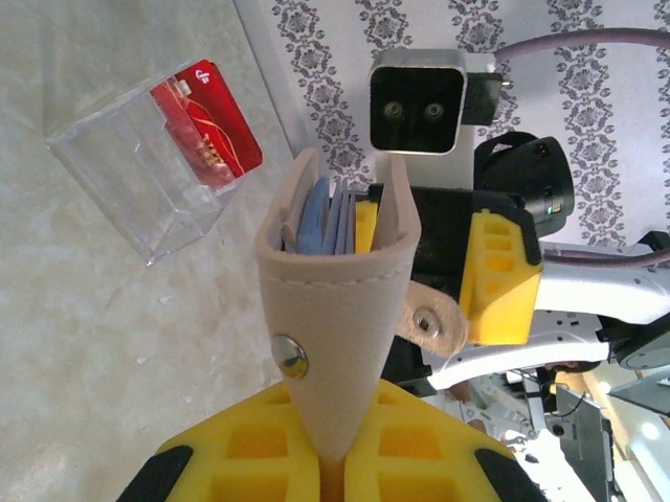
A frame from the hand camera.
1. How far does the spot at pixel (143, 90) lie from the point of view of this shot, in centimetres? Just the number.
29.5
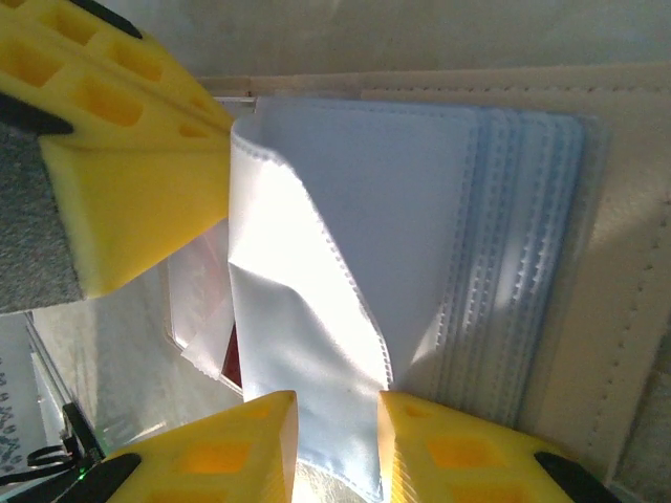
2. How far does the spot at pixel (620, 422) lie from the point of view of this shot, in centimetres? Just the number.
6.5
